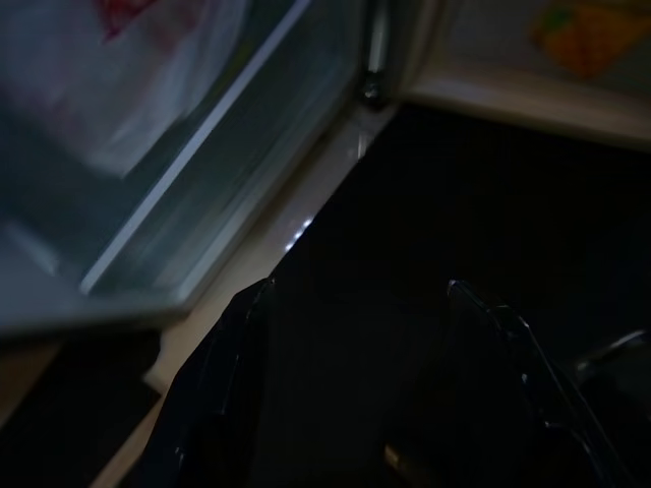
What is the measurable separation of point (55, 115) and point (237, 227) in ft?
0.967

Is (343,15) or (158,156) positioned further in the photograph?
(343,15)

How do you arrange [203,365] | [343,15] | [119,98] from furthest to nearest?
[343,15] > [119,98] > [203,365]

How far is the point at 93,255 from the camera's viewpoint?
1.285 feet

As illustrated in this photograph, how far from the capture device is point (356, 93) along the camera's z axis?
2.159 ft

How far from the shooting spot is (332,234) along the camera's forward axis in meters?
0.655

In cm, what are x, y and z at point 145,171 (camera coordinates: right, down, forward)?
(-17.5, -7.0, 39.8)

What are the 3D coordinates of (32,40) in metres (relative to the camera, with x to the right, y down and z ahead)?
(-0.211, -0.146, 0.295)

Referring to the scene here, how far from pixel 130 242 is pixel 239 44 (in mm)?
219

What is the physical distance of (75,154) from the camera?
0.357m

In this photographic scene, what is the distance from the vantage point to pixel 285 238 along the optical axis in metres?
0.660

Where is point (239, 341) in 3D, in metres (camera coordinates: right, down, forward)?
(-0.017, 0.019, 0.079)

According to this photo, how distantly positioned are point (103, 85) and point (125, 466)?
0.569 meters

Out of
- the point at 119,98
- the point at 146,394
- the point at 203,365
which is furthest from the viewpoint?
the point at 146,394

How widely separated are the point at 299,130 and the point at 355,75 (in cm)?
12.0

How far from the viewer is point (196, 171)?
16.72 inches

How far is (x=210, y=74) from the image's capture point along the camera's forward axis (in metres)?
0.393

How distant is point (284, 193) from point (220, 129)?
0.260 metres

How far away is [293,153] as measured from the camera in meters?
0.603

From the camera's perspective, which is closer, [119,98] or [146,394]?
[119,98]

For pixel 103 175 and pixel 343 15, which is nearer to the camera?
pixel 103 175

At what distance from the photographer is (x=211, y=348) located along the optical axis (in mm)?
78

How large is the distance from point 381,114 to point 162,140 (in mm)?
383
